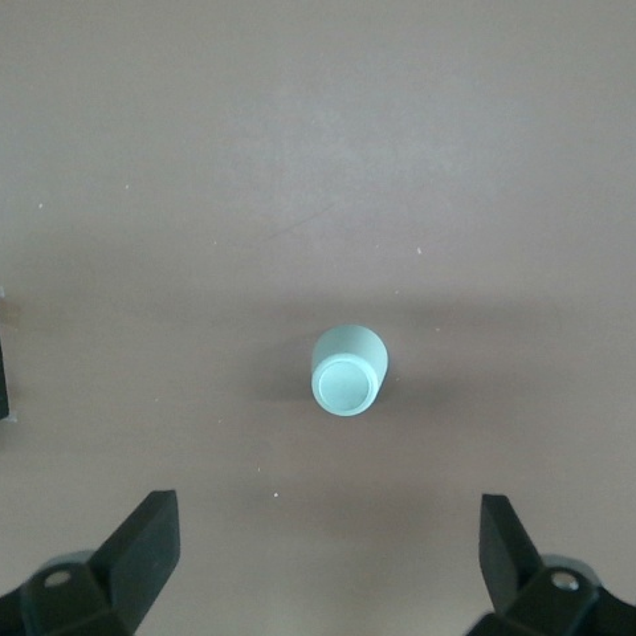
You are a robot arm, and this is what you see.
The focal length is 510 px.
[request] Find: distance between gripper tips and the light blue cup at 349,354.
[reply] 0.272 meters.
